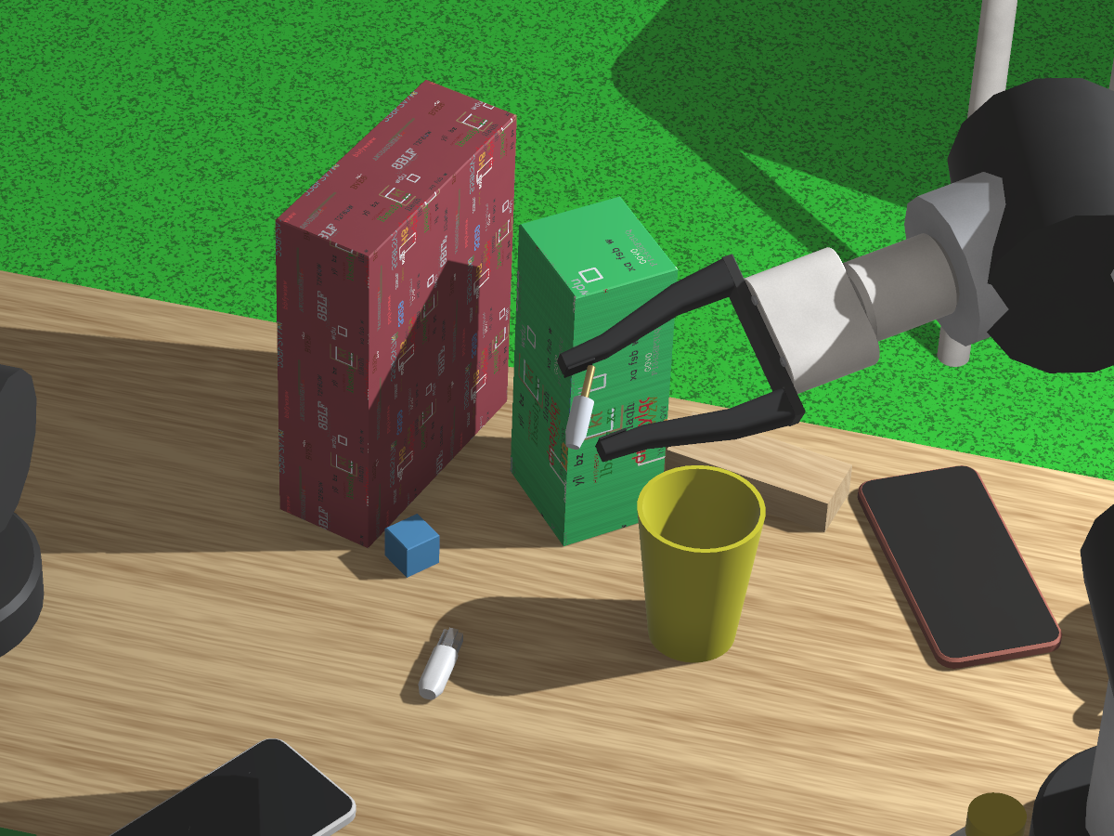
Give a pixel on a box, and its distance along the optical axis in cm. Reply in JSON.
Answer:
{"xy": [629, 389], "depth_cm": 230.5}

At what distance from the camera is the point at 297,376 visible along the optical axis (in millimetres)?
2302

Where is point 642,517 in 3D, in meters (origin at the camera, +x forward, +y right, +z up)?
(2.243, 0.048, -0.056)

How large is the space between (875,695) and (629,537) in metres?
0.188

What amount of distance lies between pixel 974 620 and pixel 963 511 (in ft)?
0.305

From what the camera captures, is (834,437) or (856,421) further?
(856,421)

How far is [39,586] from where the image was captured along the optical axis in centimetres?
229.1

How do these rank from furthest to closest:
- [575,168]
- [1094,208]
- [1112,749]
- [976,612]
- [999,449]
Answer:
[575,168]
[999,449]
[976,612]
[1112,749]
[1094,208]

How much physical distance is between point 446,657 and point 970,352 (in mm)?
1274

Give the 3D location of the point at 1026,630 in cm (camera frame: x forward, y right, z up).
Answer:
(231.3, 27.2, -12.3)

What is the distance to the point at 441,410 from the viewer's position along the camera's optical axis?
237.7 centimetres

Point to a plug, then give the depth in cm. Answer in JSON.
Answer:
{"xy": [580, 413], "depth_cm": 192.6}

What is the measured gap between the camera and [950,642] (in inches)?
90.70

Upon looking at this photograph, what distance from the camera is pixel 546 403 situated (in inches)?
91.55

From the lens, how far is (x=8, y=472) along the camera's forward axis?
2227mm

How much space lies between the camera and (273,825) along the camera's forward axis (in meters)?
2.179

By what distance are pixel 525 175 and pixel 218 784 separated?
4.916ft

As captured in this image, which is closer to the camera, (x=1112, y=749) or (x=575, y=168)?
(x=1112, y=749)

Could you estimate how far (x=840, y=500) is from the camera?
2.394 metres
